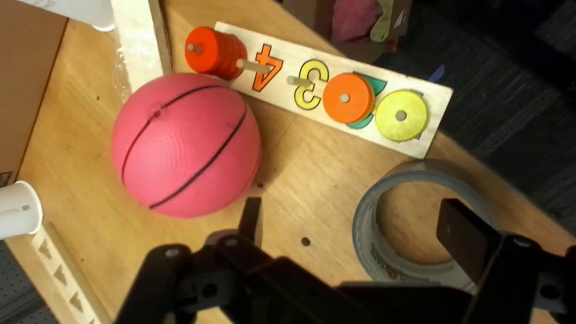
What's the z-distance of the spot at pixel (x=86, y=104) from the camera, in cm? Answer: I'd say 43.2 cm.
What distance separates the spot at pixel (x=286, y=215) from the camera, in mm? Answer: Looks like 319 mm.
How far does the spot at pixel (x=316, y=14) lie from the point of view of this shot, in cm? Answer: 86.7 cm from the camera.
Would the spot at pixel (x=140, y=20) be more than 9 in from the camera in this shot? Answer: yes
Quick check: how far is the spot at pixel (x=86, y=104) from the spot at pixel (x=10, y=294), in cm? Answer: Estimated: 85.5 cm.
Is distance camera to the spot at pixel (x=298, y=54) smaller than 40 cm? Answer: yes
